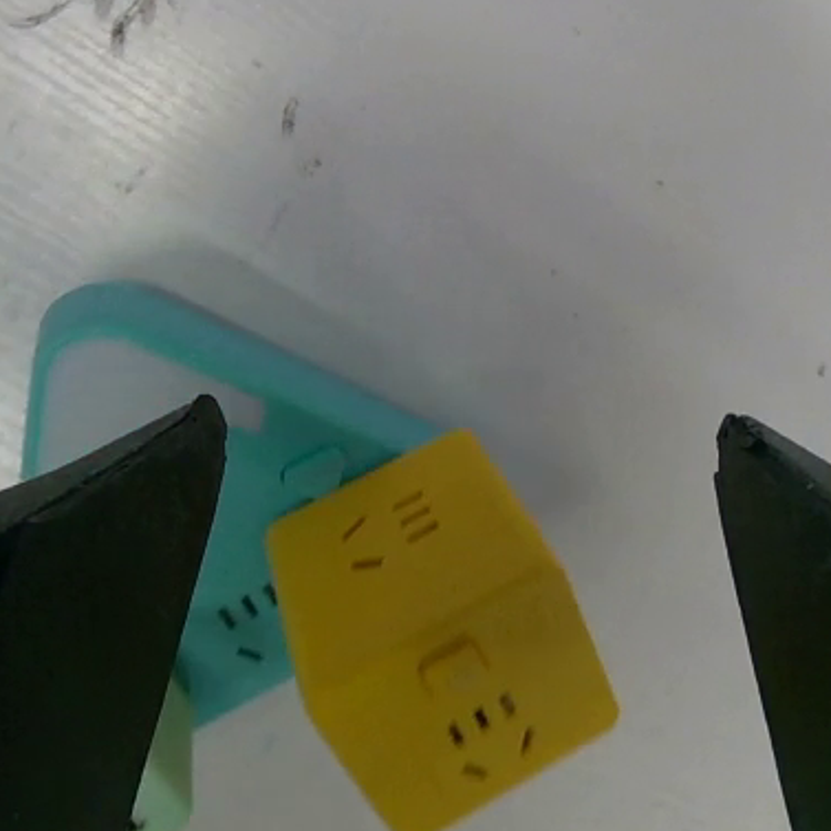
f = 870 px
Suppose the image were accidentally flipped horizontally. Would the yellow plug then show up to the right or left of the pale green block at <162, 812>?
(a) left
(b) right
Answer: a
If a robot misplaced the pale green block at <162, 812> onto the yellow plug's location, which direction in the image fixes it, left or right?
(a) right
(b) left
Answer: b
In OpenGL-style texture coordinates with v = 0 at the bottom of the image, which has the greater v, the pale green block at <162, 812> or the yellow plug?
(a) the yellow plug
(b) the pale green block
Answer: a
